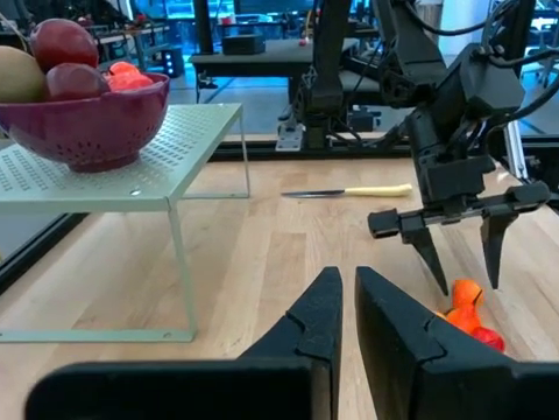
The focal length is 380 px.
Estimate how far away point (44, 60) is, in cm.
29.6
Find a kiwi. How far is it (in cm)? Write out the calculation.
Pixel: (7, 76)
Opposite edges: (8, 47), (8, 102)
Apparent span = 102 - 47 = 55 px
True span ≈ 4.4 cm
Distance = focal length × true span / apparent span = 380 × 4.4 / 55 = 30.4 cm
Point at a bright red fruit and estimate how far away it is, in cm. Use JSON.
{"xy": [62, 42], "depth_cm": 30.0}
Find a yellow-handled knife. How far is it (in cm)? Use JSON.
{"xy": [401, 190], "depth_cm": 61.4}
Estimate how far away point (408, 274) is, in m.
0.441
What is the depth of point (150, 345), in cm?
35.5
